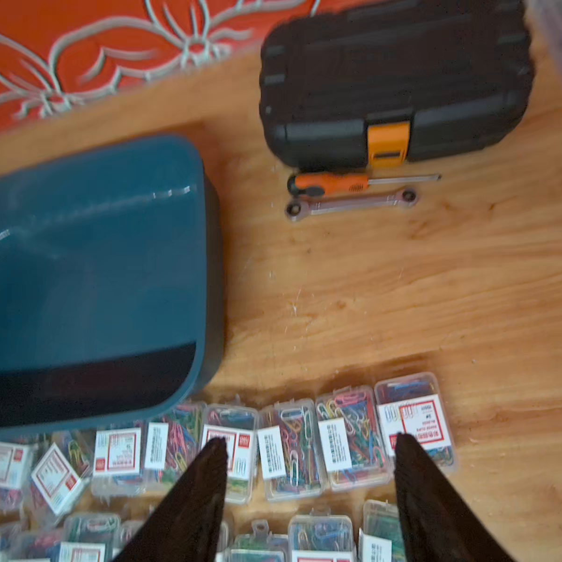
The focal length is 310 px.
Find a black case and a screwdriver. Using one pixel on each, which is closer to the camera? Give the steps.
Black case: pixel (392, 82), depth: about 28.1 cm
Screwdriver: pixel (358, 182), depth: about 32.3 cm
Comparison: 28.1 < 32.3
Answer: black case
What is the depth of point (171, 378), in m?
0.323
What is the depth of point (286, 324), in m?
0.317
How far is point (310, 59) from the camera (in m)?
0.307
